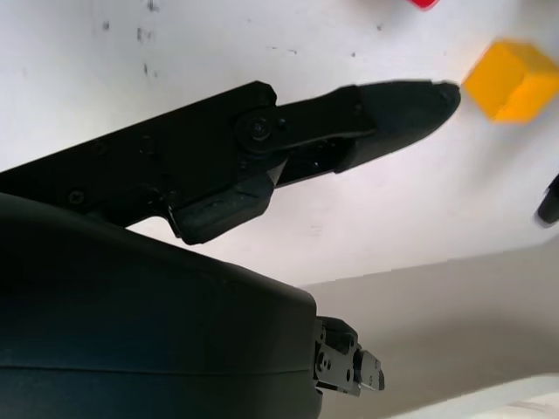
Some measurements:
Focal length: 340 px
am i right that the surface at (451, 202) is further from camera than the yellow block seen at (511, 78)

yes

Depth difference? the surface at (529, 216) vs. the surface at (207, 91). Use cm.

~39.8 cm

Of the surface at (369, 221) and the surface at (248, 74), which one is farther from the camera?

the surface at (369, 221)

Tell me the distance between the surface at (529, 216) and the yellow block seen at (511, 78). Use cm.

~50.4 cm

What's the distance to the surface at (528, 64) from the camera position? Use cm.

~26.2 cm

